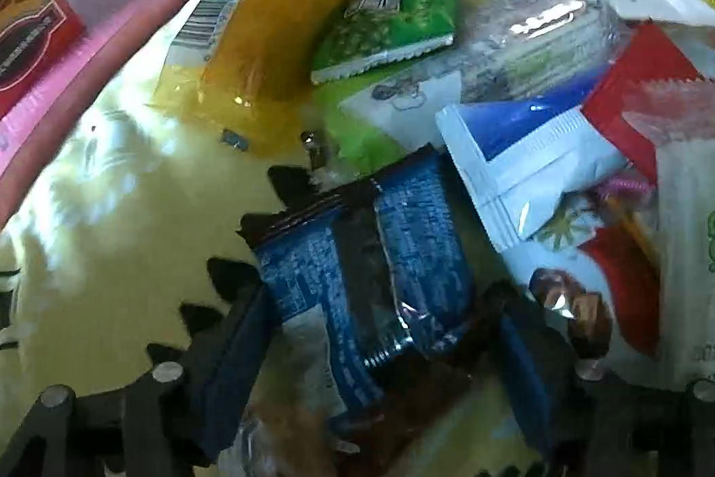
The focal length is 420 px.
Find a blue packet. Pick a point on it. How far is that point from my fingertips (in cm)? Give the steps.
Where the fingertips would meet: pixel (383, 297), depth ≈ 12.9 cm
Blue packet: pixel (367, 275), depth ≈ 9.4 cm
Forward = object depth - fingertip depth = 9.4 - 12.9 = -3.5 cm
Right of the fingertips ≈ -0.4 cm
Down from the fingertips ≈ -1.5 cm
Straight-line distance = √(forward² + right² + down²) = √((-3.5)² + (-0.4)² + (-1.5)²) = 3.8 cm
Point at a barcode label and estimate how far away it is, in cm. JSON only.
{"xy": [197, 39], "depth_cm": 12.4}
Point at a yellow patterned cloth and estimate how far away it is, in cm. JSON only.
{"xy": [65, 294], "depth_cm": 11.5}
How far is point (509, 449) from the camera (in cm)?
8.4
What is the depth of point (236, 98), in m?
0.123
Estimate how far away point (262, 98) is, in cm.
12.5
